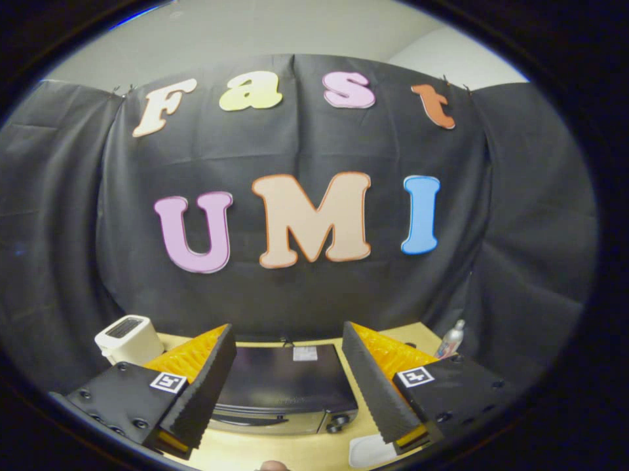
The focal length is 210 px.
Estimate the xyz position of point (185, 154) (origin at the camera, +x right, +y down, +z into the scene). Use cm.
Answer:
(-42.6, -32.8, 58.6)

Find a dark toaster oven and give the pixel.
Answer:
(285, 389)

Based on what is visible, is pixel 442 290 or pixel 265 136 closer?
pixel 265 136

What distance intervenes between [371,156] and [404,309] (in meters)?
0.636

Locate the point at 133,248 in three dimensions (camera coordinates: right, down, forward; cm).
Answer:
(-67.6, 4.8, 59.5)

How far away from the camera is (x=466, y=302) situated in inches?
30.80

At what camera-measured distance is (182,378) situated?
0.055 meters

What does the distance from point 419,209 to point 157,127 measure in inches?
40.46

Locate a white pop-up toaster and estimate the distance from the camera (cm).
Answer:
(130, 339), 34.4 cm

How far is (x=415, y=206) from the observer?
671 millimetres

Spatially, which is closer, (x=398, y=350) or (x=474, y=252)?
(x=398, y=350)

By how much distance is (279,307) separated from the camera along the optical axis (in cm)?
67.2

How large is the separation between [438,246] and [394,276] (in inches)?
8.74

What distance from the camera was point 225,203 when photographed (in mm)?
606

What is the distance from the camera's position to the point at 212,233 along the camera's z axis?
24.33 inches

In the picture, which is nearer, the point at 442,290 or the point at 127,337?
the point at 127,337

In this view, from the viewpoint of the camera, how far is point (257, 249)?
63.8cm

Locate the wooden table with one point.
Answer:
(272,453)

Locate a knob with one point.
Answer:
[335,428]

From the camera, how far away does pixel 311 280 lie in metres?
0.667

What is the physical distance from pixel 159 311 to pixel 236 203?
58.6cm

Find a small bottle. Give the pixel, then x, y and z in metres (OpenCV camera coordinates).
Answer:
[451,340], at (0.386, 0.317, 0.428)
